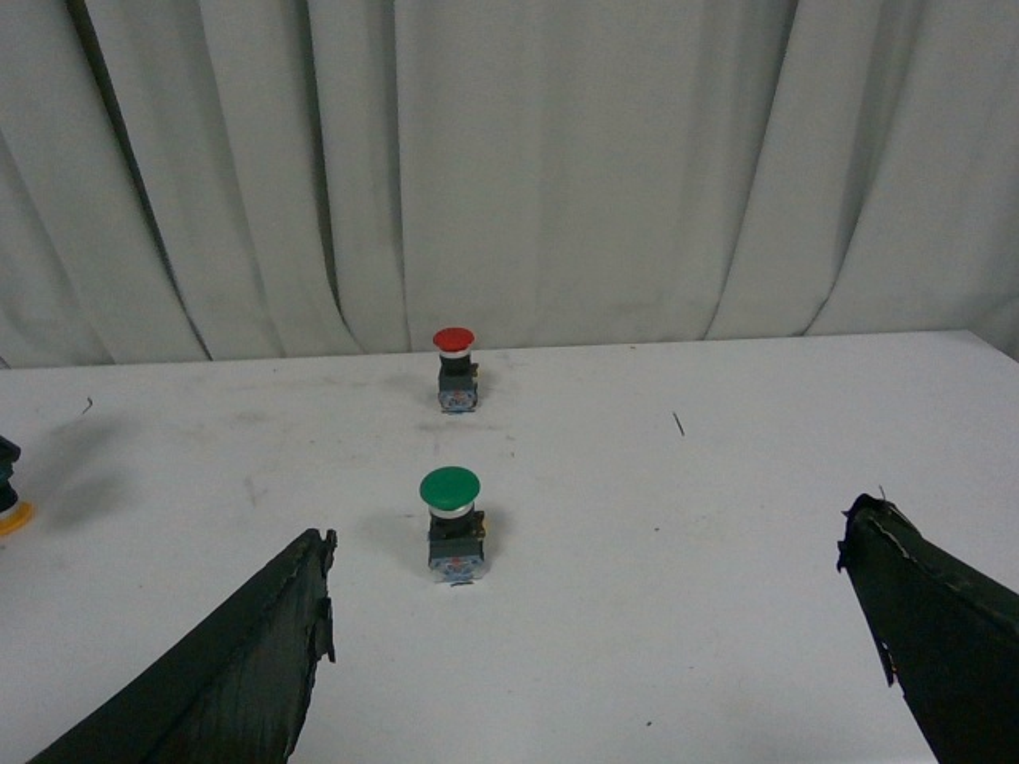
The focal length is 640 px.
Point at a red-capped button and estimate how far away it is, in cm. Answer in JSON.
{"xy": [451, 341], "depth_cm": 58.3}
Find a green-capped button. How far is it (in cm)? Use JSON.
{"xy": [451, 489], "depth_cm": 40.1}
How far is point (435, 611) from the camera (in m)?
0.410
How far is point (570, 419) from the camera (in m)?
0.595
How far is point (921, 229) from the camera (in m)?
0.632
